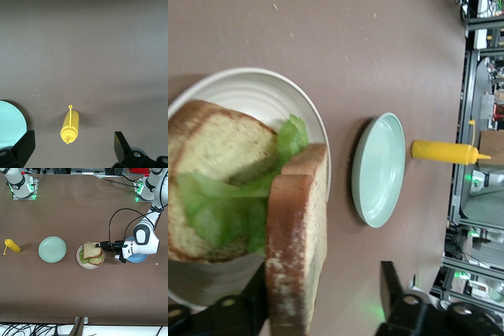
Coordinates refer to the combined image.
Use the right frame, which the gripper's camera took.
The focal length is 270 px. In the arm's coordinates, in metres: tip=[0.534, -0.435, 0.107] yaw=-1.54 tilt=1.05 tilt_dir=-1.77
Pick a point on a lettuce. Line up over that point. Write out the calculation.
Lettuce: at (224, 207)
Where the gripper would land: (236, 238)
Gap right in the picture ≈ -0.009 m
Gap up in the picture ≈ 0.030 m
Picture right, in the arm's axes = (cos(yaw), sin(yaw)) = (cos(-1.54), sin(-1.54)) = (0.031, -1.000)
Picture up, in the arm's axes = (-sin(yaw), cos(yaw)) = (1.000, 0.031)
Move = gap right × picture right + gap up × picture up = -0.009 × (0.031, -1.000) + 0.030 × (1.000, 0.031) = (0.030, 0.010) m
Target = tip + move = (0.534, -0.435) + (0.030, 0.010) = (0.564, -0.425) m
Length of the move = √(0.030² + 0.010²) = 0.032 m
Lined up already (within 0.02 m)? 0.032 ≥ 0.02, so no
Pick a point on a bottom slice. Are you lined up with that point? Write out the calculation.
Bottom slice: at (203, 151)
Where the gripper would land: (236, 238)
Gap right in the picture ≈ -0.020 m
Gap up in the picture ≈ 0.073 m
Picture right, in the arm's axes = (cos(yaw), sin(yaw)) = (cos(-1.54), sin(-1.54)) = (0.031, -1.000)
Picture up, in the arm's axes = (-sin(yaw), cos(yaw)) = (1.000, 0.031)
Move = gap right × picture right + gap up × picture up = -0.020 × (0.031, -1.000) + 0.073 × (1.000, 0.031) = (0.072, 0.022) m
Target = tip + move = (0.534, -0.435) + (0.072, 0.022) = (0.606, -0.413) m
Length of the move = √(0.072² + 0.022²) = 0.075 m
Lined up (within 0.02 m)? 0.075 ≥ 0.02, so no
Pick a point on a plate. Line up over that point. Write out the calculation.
Plate: at (252, 88)
Where the gripper would land: (236, 238)
Gap right in the picture ≈ 0.045 m
Gap up in the picture ≈ 0.111 m
Picture right, in the arm's axes = (cos(yaw), sin(yaw)) = (cos(-1.54), sin(-1.54)) = (0.031, -1.000)
Picture up, in the arm's axes = (-sin(yaw), cos(yaw)) = (1.000, 0.031)
Move = gap right × picture right + gap up × picture up = 0.045 × (0.031, -1.000) + 0.111 × (1.000, 0.031) = (0.112, -0.042) m
Target = tip + move = (0.534, -0.435) + (0.112, -0.042) = (0.646, -0.477) m
Length of the move = √(0.112² + (-0.042)²) = 0.120 m
Lined up already (within 0.02 m)? 0.120 ≥ 0.02, so no
